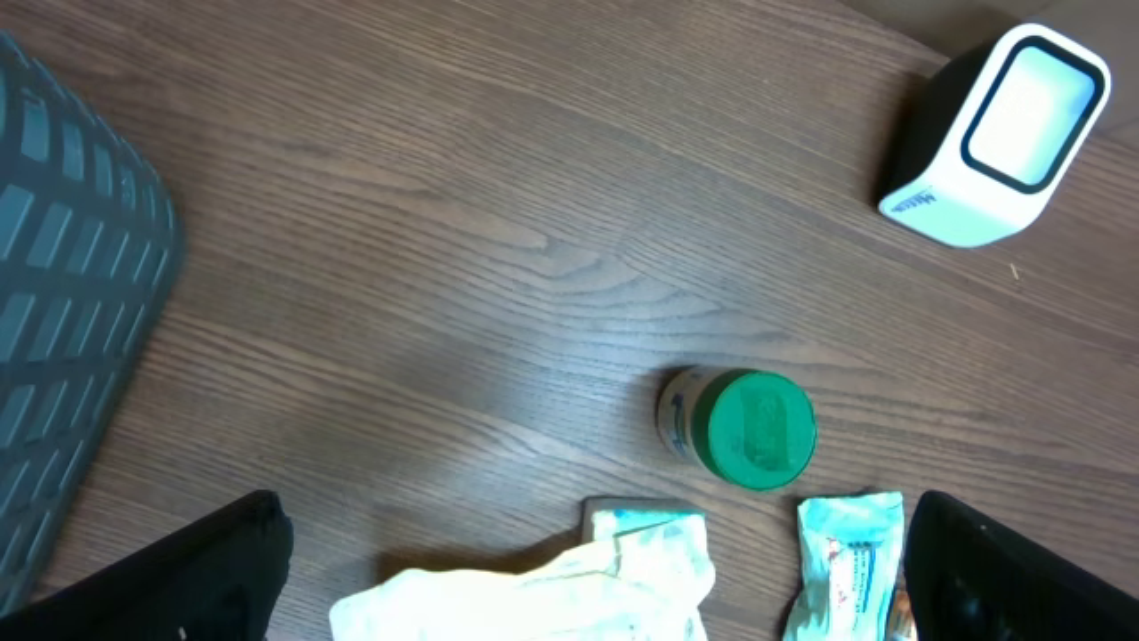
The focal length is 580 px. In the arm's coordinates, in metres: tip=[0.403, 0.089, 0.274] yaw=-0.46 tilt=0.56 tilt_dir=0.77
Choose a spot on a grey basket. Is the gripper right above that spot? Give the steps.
Grey basket: at (89, 221)
Going straight down, the gripper lands at: (480, 405)
Error right in the picture ≈ -0.158 m
Error up in the picture ≈ 0.080 m
Picture right, in the arm's axes = (cos(yaw), sin(yaw)) = (cos(-0.46), sin(-0.46)) = (0.896, -0.444)
Picture up, in the arm's axes = (-sin(yaw), cos(yaw)) = (0.444, 0.896)
Move = error right × picture right + error up × picture up = -0.158 × (0.896, -0.444) + 0.080 × (0.444, 0.896) = (-0.106, 0.142) m
Target = tip + move = (0.403, 0.089) + (-0.106, 0.142) = (0.297, 0.231) m
Length of the move = √((-0.106)² + 0.142²) = 0.177 m
Lined up (within 0.02 m)? 0.177 ≥ 0.02, so no
